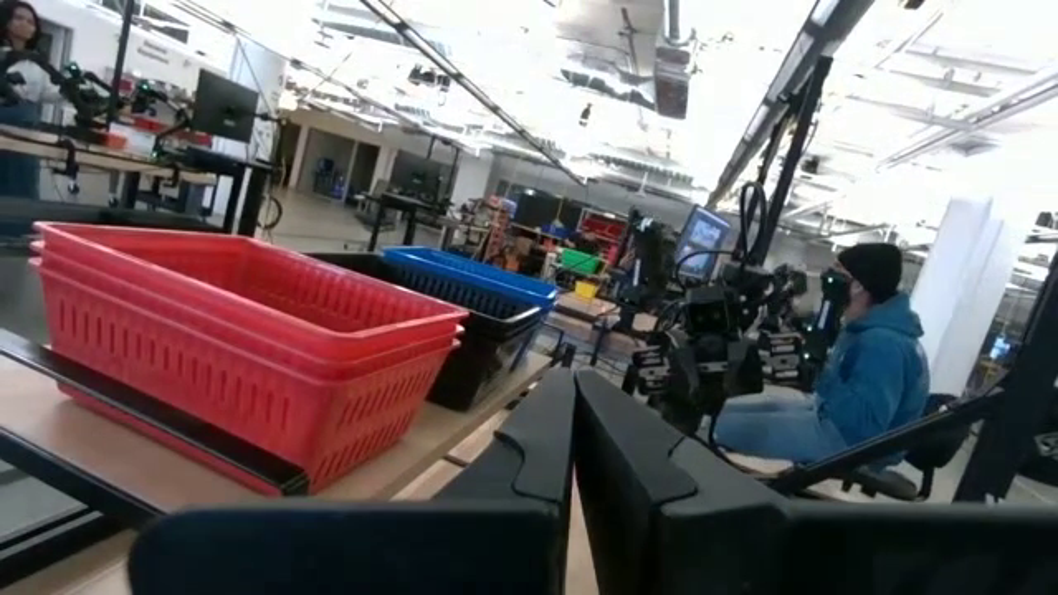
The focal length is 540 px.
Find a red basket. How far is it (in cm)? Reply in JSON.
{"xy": [321, 308], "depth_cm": 30.2}
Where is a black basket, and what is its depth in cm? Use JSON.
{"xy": [501, 324], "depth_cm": 32.0}
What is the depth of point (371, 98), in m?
3.96
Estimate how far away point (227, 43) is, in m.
3.41
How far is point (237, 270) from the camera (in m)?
0.31
